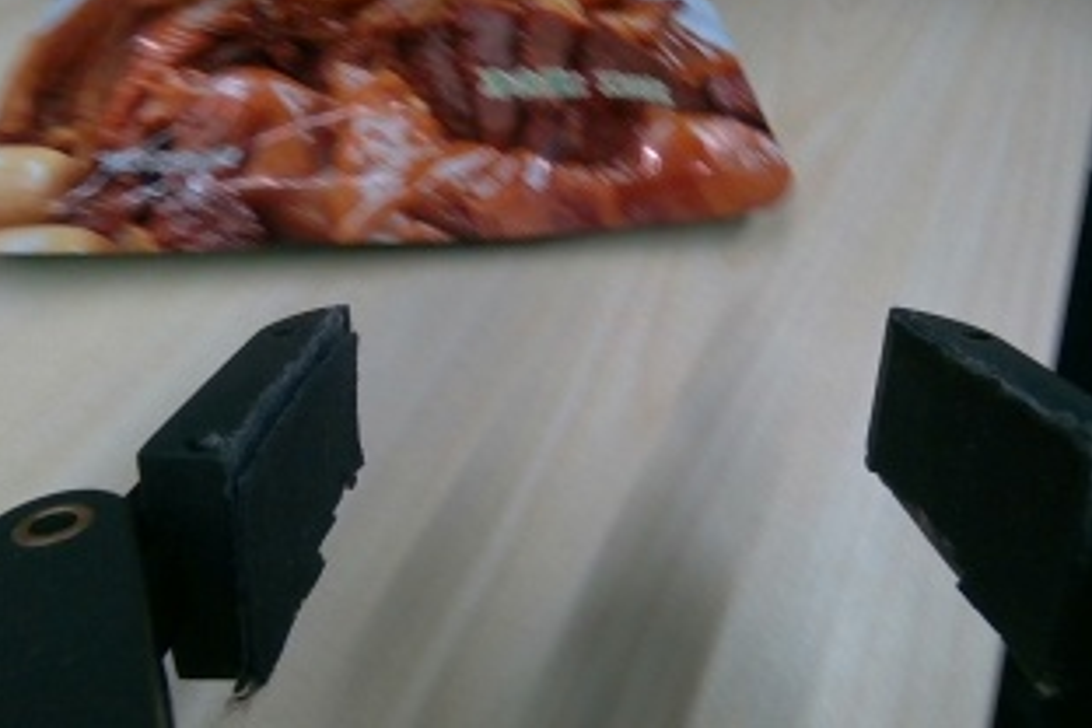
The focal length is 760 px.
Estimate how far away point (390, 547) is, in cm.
12.4
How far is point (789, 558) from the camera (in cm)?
13.0
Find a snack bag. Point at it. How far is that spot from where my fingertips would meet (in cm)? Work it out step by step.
Where the fingertips would meet: pixel (614, 358), depth ≈ 11.4 cm
Snack bag: pixel (460, 85), depth ≈ 16.0 cm
Ahead = object depth - fingertip depth = 16.0 - 11.4 = 4.6 cm
Right of the fingertips ≈ -2.8 cm
Down from the fingertips ≈ -5.4 cm
Total distance = sqrt(ahead^2 + right^2 + down^2) = sqrt(4.6^2 + (-2.8)^2 + (-5.4)^2) = 7.6 cm
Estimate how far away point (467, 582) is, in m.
0.123
